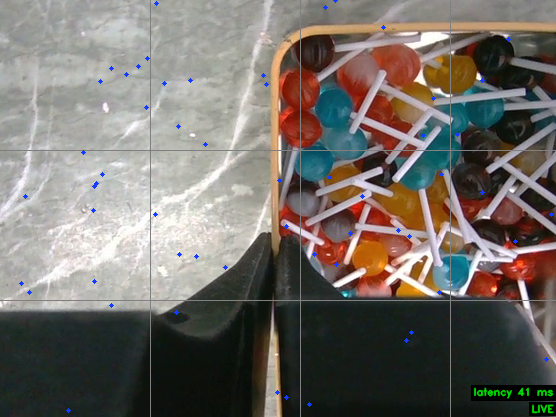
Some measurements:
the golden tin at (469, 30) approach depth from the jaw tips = 5 cm
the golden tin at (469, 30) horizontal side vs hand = right
